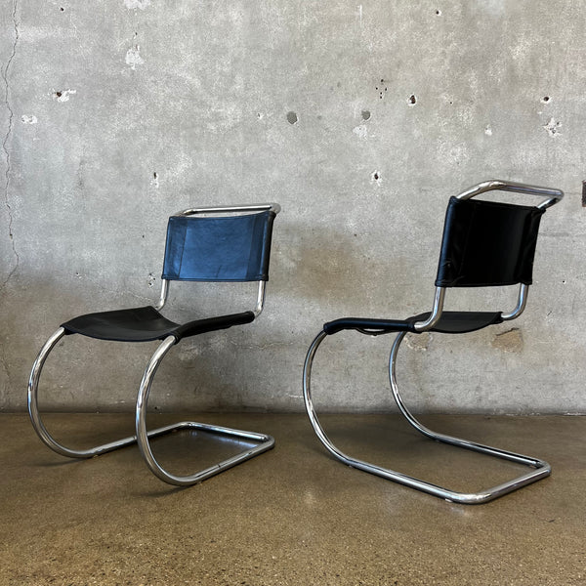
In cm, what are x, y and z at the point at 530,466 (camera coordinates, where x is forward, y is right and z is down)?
(159, 72, 52)

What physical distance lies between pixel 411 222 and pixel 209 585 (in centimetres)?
158

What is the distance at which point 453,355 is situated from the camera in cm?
218

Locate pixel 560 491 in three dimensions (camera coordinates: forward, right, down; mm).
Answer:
(1420, 722, 537)

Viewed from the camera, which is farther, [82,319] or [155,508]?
[82,319]

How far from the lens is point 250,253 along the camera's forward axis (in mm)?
1797

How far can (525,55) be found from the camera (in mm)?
2121

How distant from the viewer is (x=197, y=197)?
2.19m

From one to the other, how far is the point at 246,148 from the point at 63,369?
1.21 metres

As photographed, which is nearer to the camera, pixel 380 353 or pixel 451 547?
pixel 451 547

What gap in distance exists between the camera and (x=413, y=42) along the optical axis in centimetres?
212

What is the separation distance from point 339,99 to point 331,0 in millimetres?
394

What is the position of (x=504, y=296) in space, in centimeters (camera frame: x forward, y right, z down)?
(218, 88, 1)

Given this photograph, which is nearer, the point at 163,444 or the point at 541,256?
the point at 163,444

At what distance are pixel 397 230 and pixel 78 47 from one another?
1.51m

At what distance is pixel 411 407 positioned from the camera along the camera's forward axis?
7.17 ft

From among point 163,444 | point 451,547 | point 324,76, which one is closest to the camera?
point 451,547

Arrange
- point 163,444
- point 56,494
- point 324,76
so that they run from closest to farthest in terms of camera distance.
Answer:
point 56,494, point 163,444, point 324,76

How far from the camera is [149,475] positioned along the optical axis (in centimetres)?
155

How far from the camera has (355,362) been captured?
2.19 meters

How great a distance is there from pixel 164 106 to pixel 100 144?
310mm

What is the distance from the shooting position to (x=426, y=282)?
2.17 metres

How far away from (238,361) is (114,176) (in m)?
0.93
